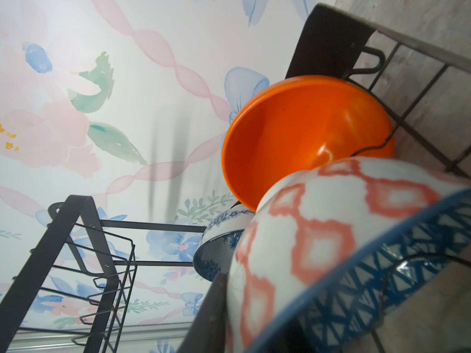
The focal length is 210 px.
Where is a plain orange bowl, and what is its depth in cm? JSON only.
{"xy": [313, 118], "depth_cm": 14.2}
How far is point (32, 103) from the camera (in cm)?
27.8
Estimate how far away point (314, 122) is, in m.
0.145
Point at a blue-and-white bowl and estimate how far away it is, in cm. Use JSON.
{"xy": [212, 259], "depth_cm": 24.6}
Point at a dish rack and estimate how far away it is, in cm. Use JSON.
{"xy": [336, 34], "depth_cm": 14.3}
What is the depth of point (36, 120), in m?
0.291
